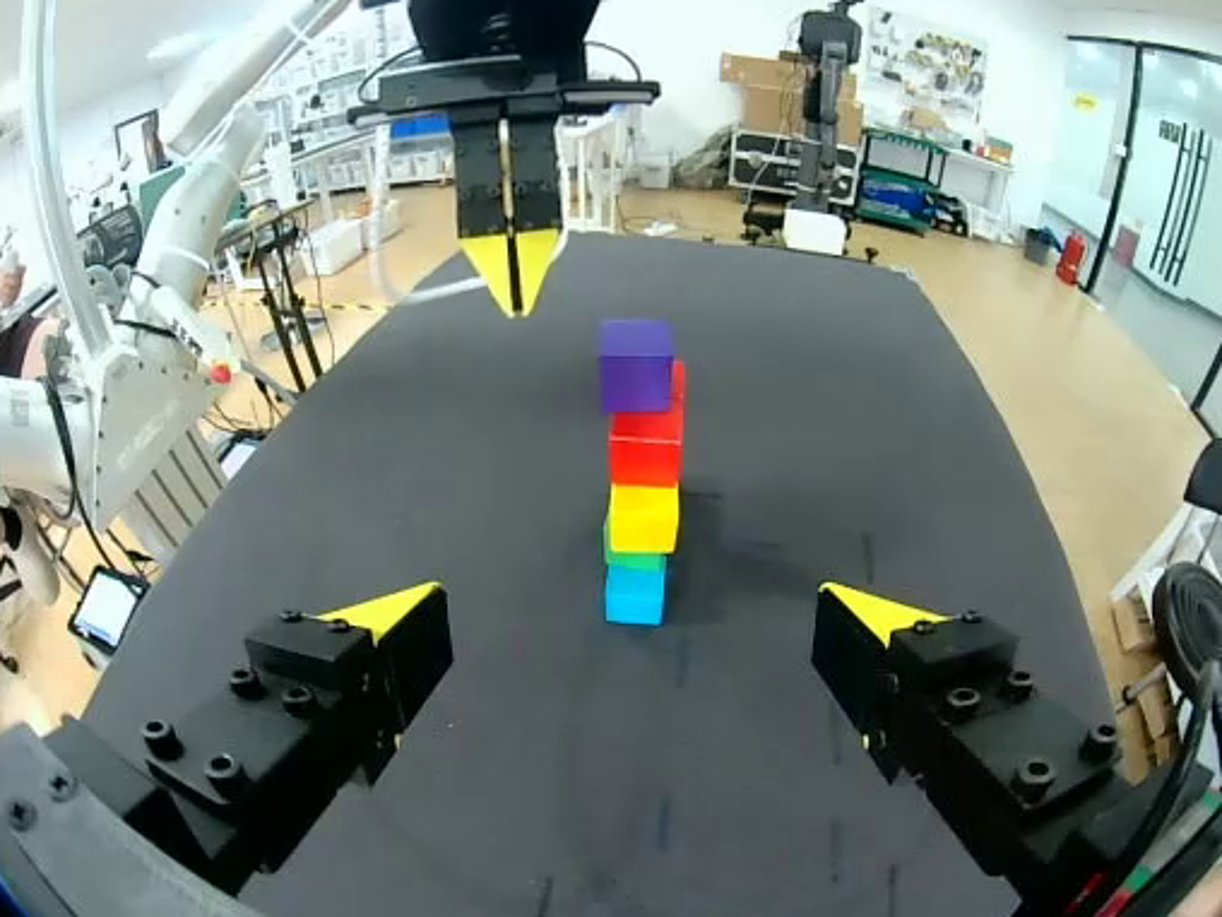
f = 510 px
(1) Would you mind estimating how wide the purple cube seen at (633,364) is in meters? Leave out the unit.
Solution: 0.029
